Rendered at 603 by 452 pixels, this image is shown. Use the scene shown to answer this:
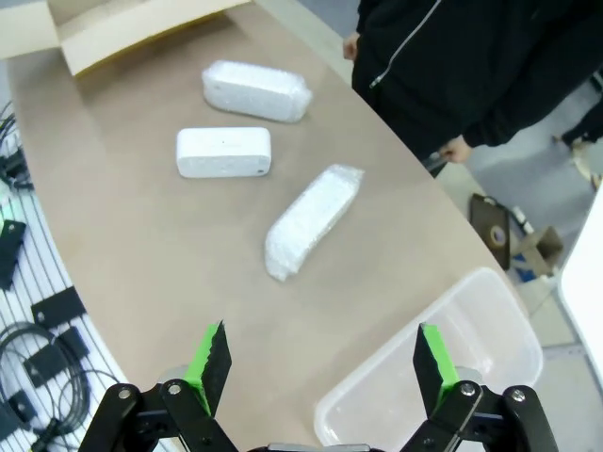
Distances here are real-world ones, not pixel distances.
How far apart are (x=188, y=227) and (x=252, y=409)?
10.69 inches

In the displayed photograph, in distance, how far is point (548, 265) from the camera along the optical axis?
1501 mm

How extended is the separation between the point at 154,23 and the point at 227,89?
18.7 centimetres

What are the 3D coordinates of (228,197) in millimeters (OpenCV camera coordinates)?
(-110, -54, 507)

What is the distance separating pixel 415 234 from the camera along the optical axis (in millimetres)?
545

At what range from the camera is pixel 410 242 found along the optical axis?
1.768 ft

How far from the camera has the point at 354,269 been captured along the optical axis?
50.6 cm

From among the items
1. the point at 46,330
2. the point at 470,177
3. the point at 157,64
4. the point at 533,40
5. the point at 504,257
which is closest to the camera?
the point at 533,40

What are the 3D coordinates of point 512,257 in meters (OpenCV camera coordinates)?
(1.162, 0.135, 1.643)

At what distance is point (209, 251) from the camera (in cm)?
47.5

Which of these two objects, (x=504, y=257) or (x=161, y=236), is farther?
(x=504, y=257)

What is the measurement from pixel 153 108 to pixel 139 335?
379mm

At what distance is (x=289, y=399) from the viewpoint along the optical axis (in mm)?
428

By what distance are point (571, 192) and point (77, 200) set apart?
288.2 cm

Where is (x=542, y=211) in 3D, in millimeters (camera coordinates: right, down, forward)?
(1599, -144, 1881)

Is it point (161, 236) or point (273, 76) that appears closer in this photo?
point (161, 236)

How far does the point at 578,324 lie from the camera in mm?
576

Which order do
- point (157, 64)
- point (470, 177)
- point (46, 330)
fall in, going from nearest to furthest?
point (46, 330) < point (157, 64) < point (470, 177)

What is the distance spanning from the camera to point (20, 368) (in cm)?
46.4

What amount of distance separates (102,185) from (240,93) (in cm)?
26.5

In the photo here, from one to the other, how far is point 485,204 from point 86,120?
187.3 centimetres

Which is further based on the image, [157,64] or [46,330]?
[157,64]

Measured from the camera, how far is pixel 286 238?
0.420 meters
